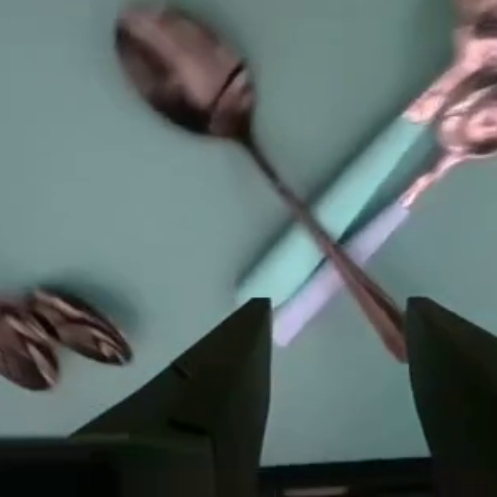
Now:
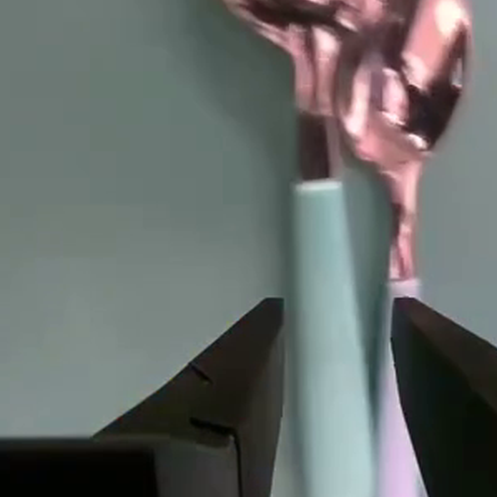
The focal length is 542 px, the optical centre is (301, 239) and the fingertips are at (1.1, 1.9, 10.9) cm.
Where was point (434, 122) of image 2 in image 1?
[486, 146]
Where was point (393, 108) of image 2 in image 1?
[474, 123]
